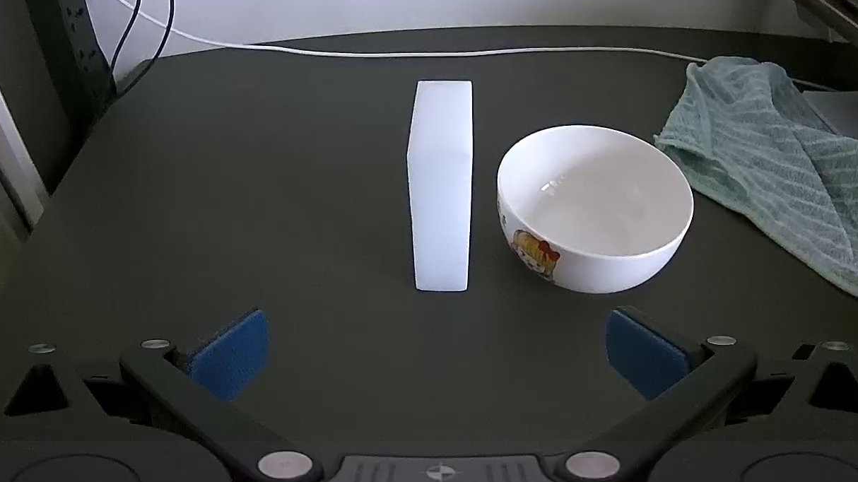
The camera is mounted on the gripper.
Q: Scanning sideways across the image, starting from which edge, left or right, would the light-blue cloth at pixel (x=747, y=140) turn up later?
A: right
B: left
A: B
Q: Which side of the light-blue cloth at pixel (x=747, y=140) do I nudge, left or right, so it ends up farther from the middle of the image?
A: left
B: right
A: A
